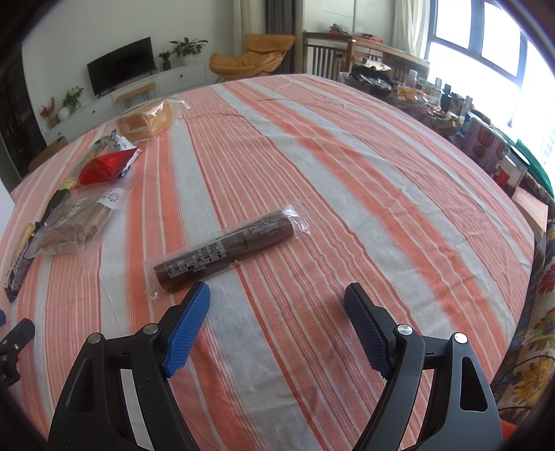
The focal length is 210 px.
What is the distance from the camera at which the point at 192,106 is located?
336 mm

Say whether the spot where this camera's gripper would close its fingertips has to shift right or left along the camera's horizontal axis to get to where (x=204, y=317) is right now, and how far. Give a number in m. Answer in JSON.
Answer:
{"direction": "left", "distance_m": 0.041}

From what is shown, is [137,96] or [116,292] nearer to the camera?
[116,292]

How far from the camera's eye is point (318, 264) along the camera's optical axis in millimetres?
132

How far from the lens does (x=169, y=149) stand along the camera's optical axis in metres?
0.232

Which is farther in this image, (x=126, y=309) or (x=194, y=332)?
(x=126, y=309)

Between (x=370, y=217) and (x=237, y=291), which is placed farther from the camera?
(x=370, y=217)

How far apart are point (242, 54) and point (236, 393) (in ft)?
9.328

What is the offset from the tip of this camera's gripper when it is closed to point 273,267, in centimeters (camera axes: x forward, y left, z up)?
(0.3, 0.2, 1.3)

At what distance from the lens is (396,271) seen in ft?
0.414

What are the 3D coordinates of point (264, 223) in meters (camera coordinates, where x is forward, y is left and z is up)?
(0.135, 0.007, 0.003)

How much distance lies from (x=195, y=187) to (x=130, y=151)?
8.6 centimetres

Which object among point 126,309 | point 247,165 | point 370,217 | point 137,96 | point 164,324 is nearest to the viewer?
point 164,324

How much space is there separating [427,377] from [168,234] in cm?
20.3

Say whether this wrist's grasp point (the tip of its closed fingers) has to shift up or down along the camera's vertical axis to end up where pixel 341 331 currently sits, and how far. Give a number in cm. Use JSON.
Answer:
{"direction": "down", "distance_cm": 2.0}

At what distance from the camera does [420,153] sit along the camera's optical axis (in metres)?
0.231

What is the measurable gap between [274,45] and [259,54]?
0.192 meters

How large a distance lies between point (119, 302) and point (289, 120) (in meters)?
0.285

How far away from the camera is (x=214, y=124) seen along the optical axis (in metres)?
0.270

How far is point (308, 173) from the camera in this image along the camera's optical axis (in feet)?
0.629

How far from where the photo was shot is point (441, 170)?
0.208 meters

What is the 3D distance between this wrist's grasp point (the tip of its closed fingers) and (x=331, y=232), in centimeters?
5.5

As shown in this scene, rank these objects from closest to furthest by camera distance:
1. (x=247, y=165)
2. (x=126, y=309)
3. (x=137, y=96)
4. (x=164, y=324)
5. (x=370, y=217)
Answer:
(x=164, y=324), (x=126, y=309), (x=370, y=217), (x=247, y=165), (x=137, y=96)

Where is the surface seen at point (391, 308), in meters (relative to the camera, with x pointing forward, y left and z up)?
(0.111, -0.072, -0.049)

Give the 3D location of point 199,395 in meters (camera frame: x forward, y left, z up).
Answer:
(0.081, 0.039, -0.087)

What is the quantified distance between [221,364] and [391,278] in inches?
4.54

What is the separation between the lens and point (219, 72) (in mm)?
1454
